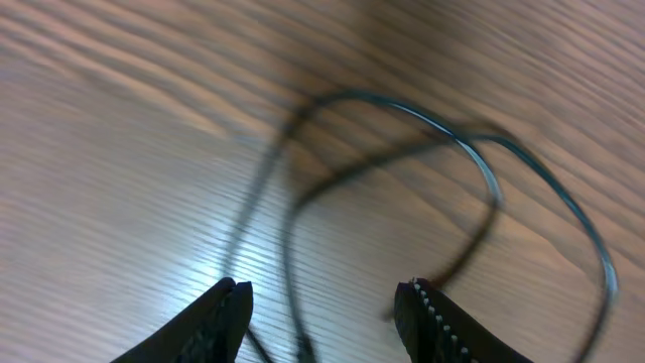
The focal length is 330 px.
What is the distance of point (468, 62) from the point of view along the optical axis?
17.3 centimetres

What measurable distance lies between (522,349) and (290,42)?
0.220 metres

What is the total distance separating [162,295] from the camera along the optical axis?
0.177 metres

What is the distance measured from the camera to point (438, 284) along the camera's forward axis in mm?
186

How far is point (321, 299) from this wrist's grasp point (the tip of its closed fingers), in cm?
9.3

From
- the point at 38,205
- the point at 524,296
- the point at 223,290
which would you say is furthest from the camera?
the point at 524,296

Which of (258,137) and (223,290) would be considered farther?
(258,137)

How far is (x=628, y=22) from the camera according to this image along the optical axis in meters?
0.176

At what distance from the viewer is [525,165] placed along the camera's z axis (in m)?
0.181

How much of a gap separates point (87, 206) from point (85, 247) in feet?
0.073

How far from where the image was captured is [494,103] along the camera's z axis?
176mm

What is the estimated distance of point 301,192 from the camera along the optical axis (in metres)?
0.175

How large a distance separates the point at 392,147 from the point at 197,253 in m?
0.119

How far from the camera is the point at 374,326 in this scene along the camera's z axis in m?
0.187

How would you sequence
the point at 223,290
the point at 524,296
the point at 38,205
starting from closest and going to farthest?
the point at 223,290, the point at 38,205, the point at 524,296

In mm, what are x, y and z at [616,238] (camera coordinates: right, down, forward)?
(171, 33, 190)

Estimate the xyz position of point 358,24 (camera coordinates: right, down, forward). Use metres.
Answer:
(0.017, -0.081, 0.167)

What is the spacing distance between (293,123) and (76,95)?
0.110 metres

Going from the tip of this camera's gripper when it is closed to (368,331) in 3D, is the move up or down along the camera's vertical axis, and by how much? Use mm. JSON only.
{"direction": "down", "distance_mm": 52}

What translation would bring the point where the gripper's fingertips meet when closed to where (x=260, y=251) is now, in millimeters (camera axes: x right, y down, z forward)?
(-34, 4, 82)

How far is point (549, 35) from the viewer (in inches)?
6.86

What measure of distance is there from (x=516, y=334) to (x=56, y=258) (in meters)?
0.261

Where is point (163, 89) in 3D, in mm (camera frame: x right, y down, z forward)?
(-82, -47, 165)

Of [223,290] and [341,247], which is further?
[341,247]

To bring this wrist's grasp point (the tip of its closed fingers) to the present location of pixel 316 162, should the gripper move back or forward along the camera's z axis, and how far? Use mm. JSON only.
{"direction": "forward", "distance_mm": 79}

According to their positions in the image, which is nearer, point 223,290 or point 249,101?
point 223,290

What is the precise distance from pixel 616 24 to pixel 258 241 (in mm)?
226
